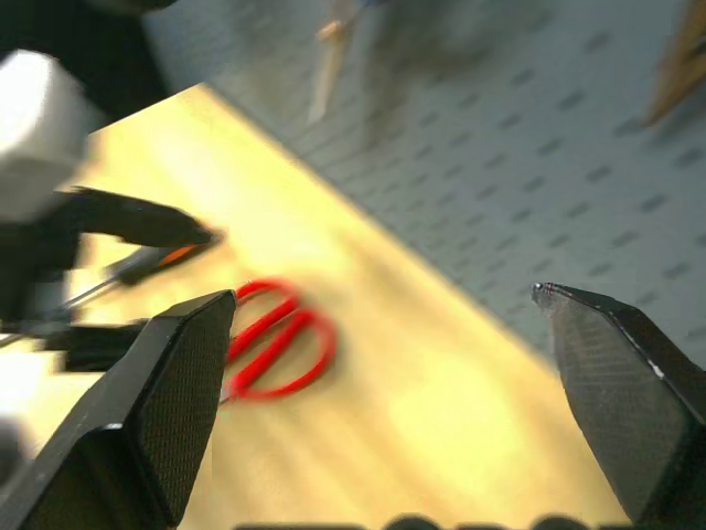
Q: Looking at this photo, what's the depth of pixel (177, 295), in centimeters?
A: I'd say 34.2 centimeters.
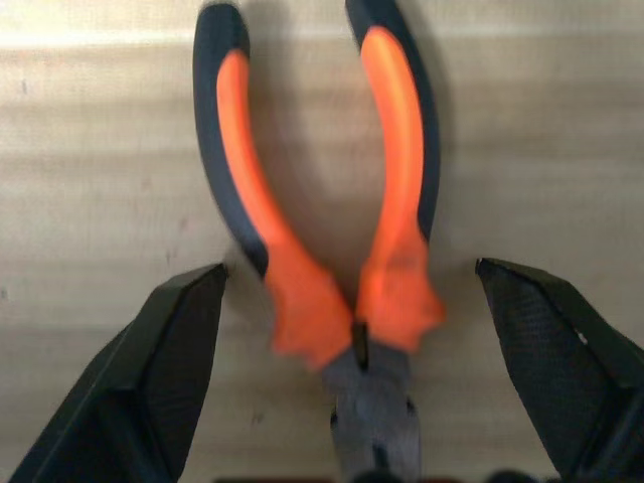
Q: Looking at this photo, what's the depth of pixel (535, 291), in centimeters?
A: I'd say 7.8 centimeters.
